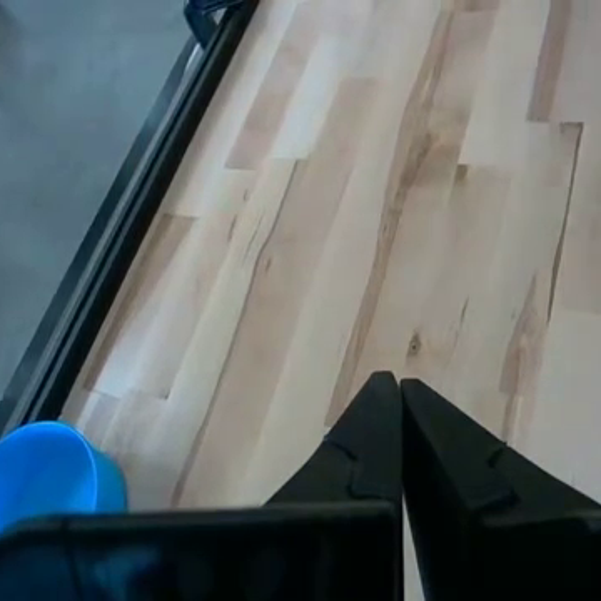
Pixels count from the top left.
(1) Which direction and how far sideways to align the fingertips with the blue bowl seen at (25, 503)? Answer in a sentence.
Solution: I need to move sideways to line up with the blue bowl seen at (25, 503), and the move is 10.2 inches to the left.
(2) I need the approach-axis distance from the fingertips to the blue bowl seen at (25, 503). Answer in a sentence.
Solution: Moving straight along its axis, the tool tip reaches the level of the blue bowl seen at (25, 503) after 9.2 inches.
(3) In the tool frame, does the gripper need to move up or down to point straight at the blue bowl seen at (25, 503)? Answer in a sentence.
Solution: To aim directly at the blue bowl seen at (25, 503), the end effector must shift, in its own frame, down.
